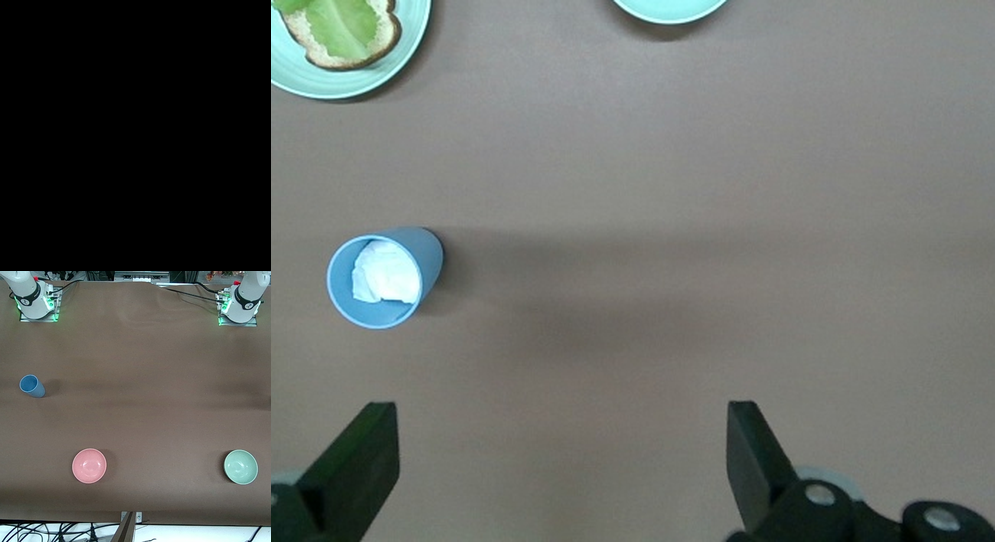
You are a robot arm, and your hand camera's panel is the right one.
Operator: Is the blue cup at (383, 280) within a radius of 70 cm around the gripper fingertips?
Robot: Yes.
